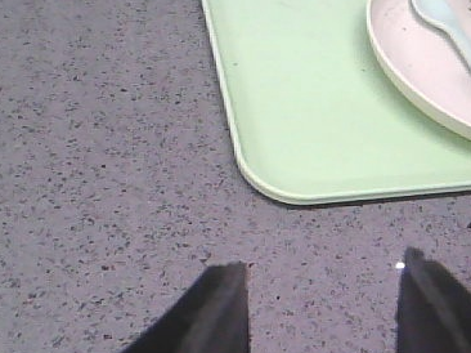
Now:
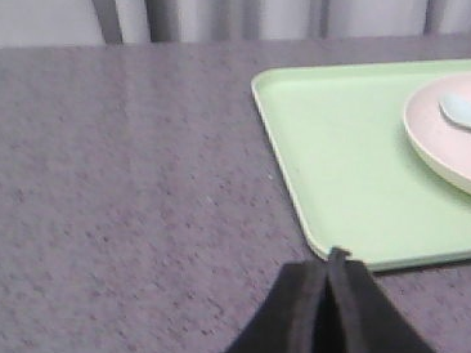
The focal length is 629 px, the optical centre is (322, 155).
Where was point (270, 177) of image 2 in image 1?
[202, 68]
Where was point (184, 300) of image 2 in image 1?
[83, 225]
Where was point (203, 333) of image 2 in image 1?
[103, 268]
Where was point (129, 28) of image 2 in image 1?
out of view
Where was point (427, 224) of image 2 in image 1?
[375, 147]
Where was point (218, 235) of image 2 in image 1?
[131, 141]
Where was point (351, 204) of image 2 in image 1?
[293, 113]
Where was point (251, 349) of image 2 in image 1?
on the gripper
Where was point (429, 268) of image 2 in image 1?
[370, 202]
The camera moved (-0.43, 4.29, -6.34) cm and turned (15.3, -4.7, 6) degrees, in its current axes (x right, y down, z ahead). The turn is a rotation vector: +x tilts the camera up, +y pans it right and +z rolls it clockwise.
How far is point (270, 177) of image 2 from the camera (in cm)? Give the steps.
Same point in image 1: (202, 68)
Lens distortion: small
Corrected for the turn = (202, 68) rotated by (-15.3, 4.7, -6) degrees = (255, 247)
Disparity in y = 247 - 177 = 70 px
Pixels from centre = 247 - 155 = 92 px
Depth = (focal length · move down - pixels from centre · move ahead) / disparity = (629 · 4.29 - 92 · (-6.34)) / 70 = (2698.41 - (-583.28)) / 70 = 3281.69 / 70 = 46.9 cm
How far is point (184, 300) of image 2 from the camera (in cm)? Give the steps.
Same point in image 1: (83, 225)
Lens distortion: small
Corrected for the turn = (83, 225) rotated by (-15.3, 4.7, -6) degrees = (143, 424)
Disparity in y = 424 - 300 = 124 px
Pixels from centre = 424 - 155 = 269 px
Depth = (focal length · move down - pixels from centre · move ahead) / disparity = (629 · 4.29 - 269 · (-6.34)) / 124 = (2698.41 - (-1705.46)) / 124 = 4403.87 / 124 = 35.5 cm
